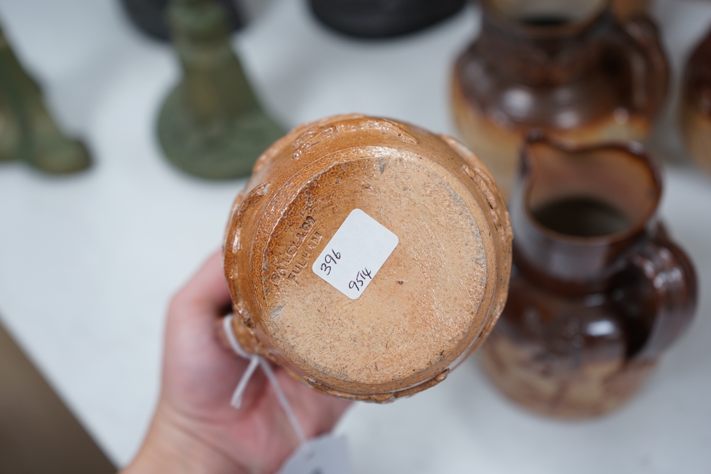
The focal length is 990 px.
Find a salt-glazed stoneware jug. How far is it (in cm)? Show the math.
Position in the image: (326, 243)
Opposite edges: (228, 281), (510, 230)
Apparent span = √((510 - 228)² + (281 - 230)²) = 287 px
Actual span ≈ 10.4 cm
Distance from the camera = focal length × actual span / apparent span = 990 × 10.4 / 287 = 35.9 cm
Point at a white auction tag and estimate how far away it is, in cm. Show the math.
Position in the image: (355, 254)
Opposite edges: (332, 286), (378, 222)
Apparent span = √((378 - 332)² + (286 - 222)²) = 79 px
Actual span ≈ 2.8 cm
Distance from the camera = focal length × actual span / apparent span = 990 × 2.8 / 79 = 35.1 cm
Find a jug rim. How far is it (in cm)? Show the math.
Position in the image: (583, 149)
Opposite edges: (519, 172), (660, 202)
Apparent span = √((660 - 519)² + (202 - 172)²) = 144 px
Actual span ≈ 7.1 cm
Distance from the camera = focal length × actual span / apparent span = 990 × 7.1 / 144 = 48.8 cm
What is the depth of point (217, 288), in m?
0.49
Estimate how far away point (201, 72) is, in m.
0.65
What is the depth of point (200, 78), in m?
0.66
